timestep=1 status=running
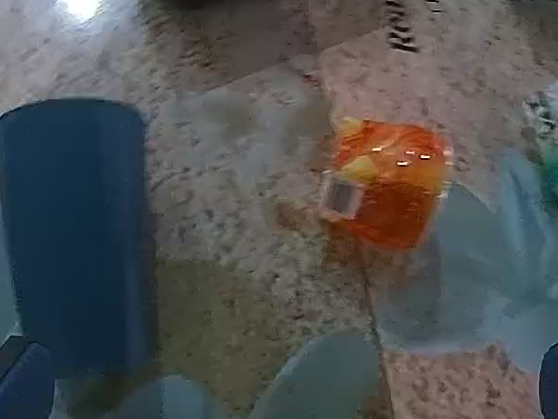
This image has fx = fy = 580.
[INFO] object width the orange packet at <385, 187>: 0.056 m
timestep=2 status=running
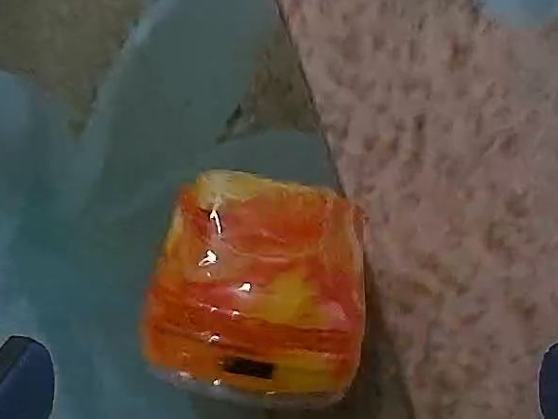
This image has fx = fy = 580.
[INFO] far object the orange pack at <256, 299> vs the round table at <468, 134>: the round table
